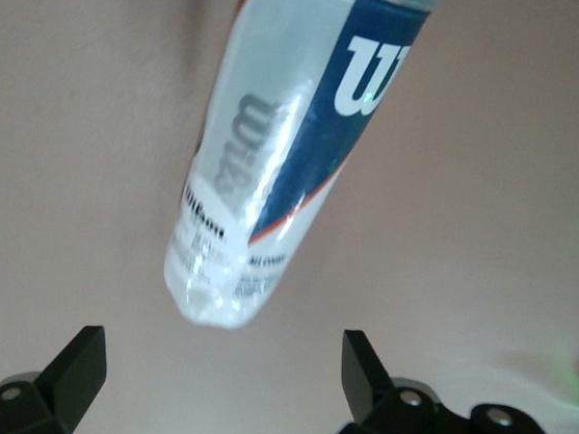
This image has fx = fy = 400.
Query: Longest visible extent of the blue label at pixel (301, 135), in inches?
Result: 4.2 in
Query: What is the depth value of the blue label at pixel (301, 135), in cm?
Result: 16.5 cm
